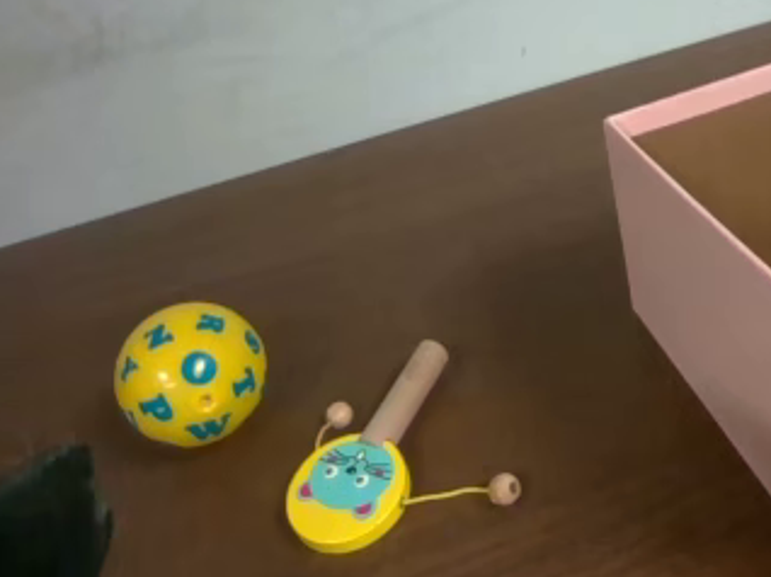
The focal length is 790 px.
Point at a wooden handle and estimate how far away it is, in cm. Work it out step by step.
Location: (410, 391)
Opposite edges: (376, 444), (438, 342)
Span in pixels = √((438 − 376)² + (444 − 342)²) = 119 px
True span ≈ 5.5 cm
Distance = focal length × true span ÷ span in pixels = 790 × 5.5 ÷ 119 = 36.5 cm
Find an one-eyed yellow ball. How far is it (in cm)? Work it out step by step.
Location: (195, 355)
Opposite edges: (141, 324), (240, 423)
Span in pixels = √((240 − 141)² + (423 − 324)²) = 140 px
True span ≈ 6.1 cm
Distance = focal length × true span ÷ span in pixels = 790 × 6.1 ÷ 140 = 34.4 cm
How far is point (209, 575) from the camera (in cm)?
30.0
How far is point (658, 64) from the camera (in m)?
0.624
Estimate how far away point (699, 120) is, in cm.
33.6
